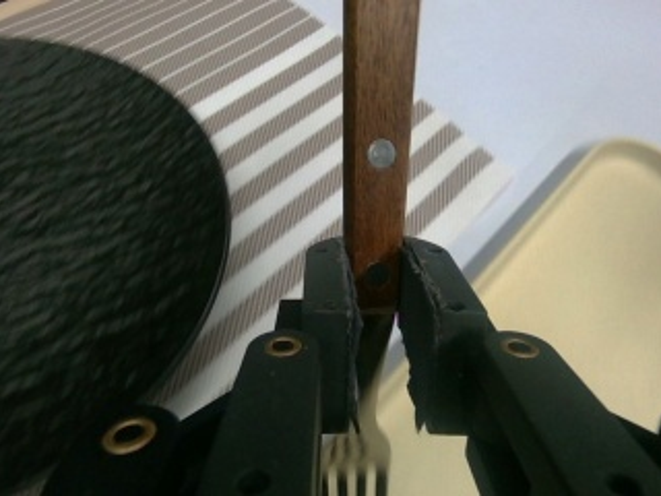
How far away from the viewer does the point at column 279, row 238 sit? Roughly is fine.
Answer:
approximately 21 cm
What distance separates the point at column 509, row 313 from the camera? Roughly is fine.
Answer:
approximately 21 cm
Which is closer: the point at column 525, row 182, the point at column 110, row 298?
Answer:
the point at column 110, row 298
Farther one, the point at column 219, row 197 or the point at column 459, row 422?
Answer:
the point at column 219, row 197
